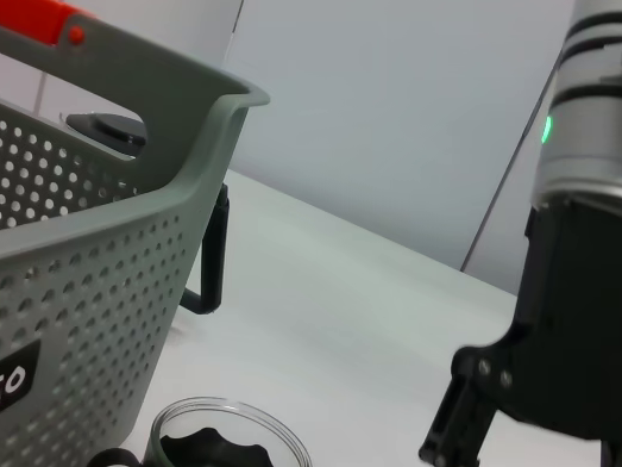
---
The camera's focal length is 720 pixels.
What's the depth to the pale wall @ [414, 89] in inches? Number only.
35.9
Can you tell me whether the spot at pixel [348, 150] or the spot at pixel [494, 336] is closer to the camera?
spot at pixel [494, 336]
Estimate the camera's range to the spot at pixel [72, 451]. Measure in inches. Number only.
11.4
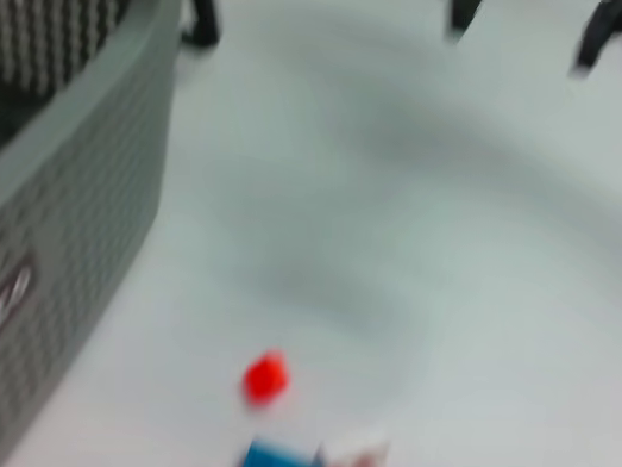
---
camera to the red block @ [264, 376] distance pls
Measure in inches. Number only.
12.8
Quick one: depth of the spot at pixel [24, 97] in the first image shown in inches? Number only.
23.4
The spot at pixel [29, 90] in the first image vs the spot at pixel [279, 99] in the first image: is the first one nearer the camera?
Yep
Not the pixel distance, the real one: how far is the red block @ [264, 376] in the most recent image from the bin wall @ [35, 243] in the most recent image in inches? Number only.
5.3
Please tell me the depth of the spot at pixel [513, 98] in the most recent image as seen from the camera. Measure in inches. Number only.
21.3
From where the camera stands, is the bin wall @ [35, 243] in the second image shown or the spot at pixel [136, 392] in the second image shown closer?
bin wall @ [35, 243] in the second image shown
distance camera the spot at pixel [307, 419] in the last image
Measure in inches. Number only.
13.0
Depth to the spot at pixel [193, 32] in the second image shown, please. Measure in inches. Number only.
18.2
